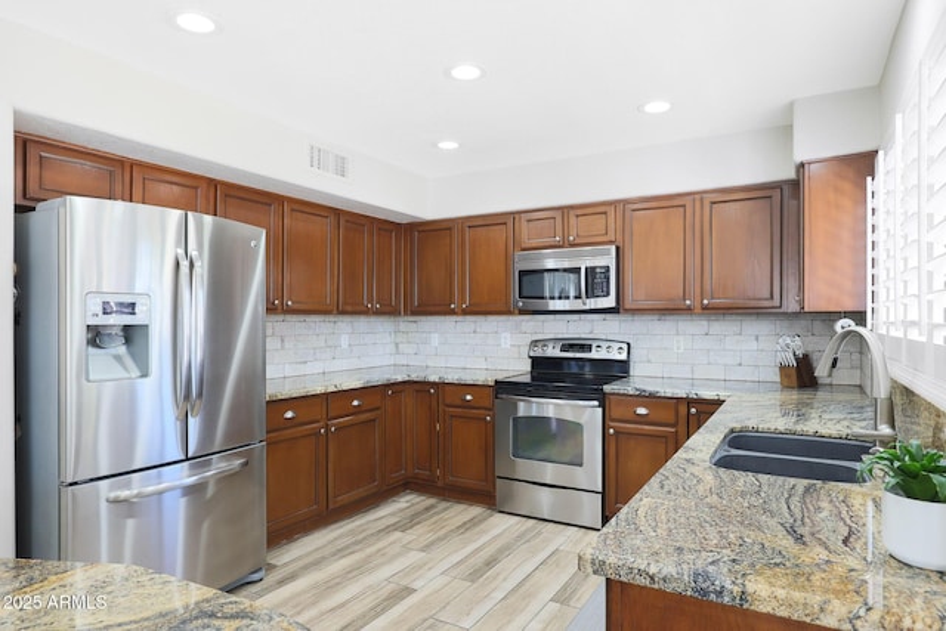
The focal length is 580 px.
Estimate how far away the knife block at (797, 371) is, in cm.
335.1
